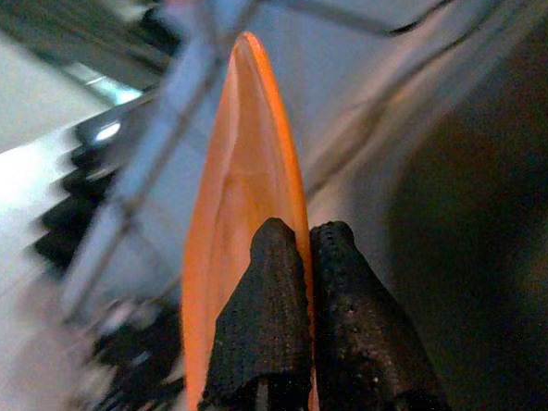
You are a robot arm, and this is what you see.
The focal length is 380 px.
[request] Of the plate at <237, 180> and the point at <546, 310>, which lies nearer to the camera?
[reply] the plate at <237, 180>
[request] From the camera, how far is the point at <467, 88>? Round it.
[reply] approximately 31 cm
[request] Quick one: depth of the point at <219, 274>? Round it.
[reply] approximately 21 cm
